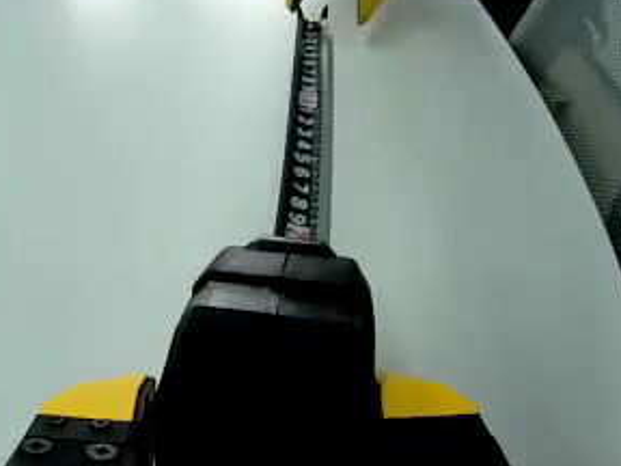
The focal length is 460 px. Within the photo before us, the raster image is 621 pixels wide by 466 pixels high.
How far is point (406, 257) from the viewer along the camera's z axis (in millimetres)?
203

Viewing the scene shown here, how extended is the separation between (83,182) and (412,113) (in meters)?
0.198

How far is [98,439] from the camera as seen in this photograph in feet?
0.252

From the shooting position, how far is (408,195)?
22.7cm

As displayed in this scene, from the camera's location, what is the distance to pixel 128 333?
0.565 feet

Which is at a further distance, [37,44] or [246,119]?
[37,44]

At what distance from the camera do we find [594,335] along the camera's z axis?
177 mm

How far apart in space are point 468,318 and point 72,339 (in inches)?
6.52

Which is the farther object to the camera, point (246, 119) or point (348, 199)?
point (246, 119)

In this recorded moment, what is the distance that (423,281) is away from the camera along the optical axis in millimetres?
196

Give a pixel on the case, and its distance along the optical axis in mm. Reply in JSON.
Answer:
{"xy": [268, 387], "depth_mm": 80}

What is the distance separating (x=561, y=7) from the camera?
0.954ft

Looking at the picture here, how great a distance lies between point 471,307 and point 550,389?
0.052m

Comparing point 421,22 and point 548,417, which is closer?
point 548,417

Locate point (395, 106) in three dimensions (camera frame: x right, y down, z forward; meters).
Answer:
(0.054, -0.078, 0.273)

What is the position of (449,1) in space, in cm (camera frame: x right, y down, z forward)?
(14.2, -22.2, 39.1)

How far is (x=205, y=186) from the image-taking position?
0.224 m

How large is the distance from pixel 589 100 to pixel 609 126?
0.097 feet
